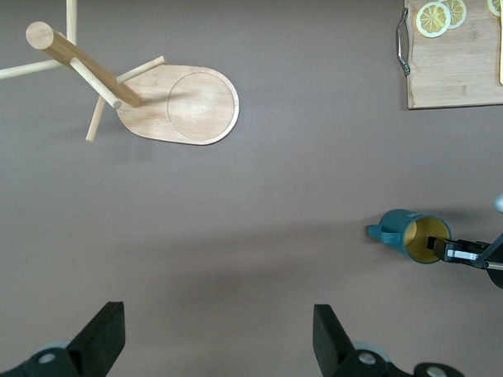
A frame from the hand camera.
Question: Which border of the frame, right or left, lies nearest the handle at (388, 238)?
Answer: right

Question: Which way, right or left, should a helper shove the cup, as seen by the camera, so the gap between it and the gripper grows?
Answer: right

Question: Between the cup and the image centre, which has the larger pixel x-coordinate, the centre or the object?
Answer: the object

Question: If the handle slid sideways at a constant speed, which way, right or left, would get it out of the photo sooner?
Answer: right

